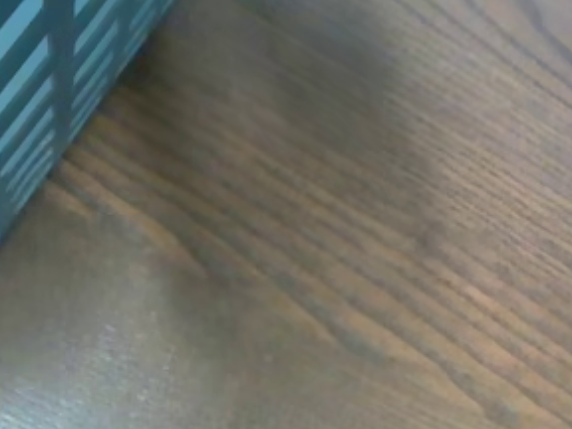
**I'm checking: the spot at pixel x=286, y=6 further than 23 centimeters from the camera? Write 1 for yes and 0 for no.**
1

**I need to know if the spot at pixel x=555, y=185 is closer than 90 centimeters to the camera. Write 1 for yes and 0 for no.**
1

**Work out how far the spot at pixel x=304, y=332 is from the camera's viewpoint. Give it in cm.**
32.6

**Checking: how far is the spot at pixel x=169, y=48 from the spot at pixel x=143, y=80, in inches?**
0.9

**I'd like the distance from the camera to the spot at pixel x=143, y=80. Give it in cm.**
33.7

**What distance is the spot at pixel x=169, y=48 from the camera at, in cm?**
34.5

